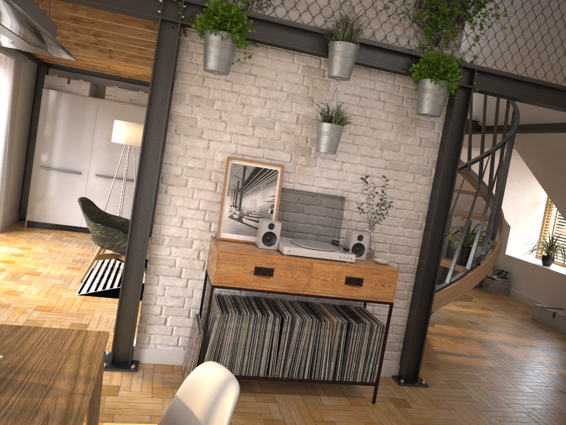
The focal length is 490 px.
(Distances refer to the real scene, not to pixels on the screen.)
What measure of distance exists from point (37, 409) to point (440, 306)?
134 inches

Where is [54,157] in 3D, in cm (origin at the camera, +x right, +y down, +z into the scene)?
(-329, -49, 705)

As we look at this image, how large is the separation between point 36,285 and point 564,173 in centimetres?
595

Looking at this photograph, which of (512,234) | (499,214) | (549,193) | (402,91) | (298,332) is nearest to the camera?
(298,332)

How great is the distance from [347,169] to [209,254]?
1198 millimetres

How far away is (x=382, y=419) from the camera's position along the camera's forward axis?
3.22m

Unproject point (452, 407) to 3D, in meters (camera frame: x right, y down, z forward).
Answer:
(1.24, 1.57, 3.58)

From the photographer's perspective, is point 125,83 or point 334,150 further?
point 125,83

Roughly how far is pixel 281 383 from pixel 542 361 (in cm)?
301

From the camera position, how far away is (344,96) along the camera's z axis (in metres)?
3.62

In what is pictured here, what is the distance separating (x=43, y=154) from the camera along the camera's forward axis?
23.0 ft

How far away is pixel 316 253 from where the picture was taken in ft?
10.7

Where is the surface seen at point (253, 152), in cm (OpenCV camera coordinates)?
(-21, -28, 351)

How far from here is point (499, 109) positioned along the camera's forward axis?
19.6ft

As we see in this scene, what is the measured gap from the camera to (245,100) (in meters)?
3.45

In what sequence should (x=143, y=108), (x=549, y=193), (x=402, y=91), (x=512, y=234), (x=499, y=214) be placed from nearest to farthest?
(x=402, y=91) → (x=499, y=214) → (x=549, y=193) → (x=143, y=108) → (x=512, y=234)

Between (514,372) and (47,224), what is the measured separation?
6314 mm

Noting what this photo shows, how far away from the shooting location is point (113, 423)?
2.67m

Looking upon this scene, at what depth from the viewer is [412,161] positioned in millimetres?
3797

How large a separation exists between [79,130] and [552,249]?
7.27m

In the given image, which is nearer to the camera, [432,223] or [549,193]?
[432,223]

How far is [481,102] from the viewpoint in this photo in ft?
20.2

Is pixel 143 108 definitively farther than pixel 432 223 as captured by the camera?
Yes
